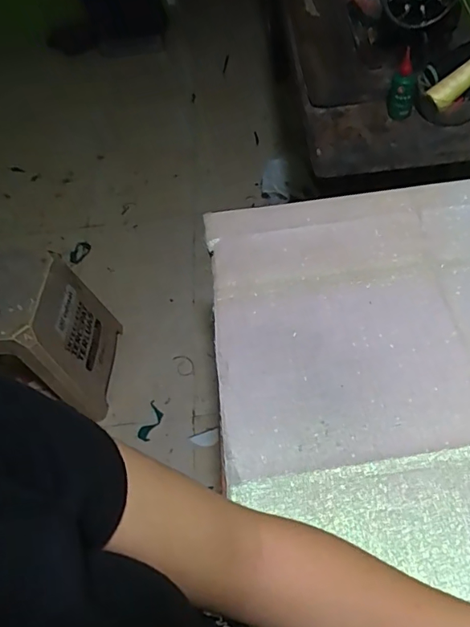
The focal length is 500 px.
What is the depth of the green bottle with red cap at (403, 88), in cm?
87.2
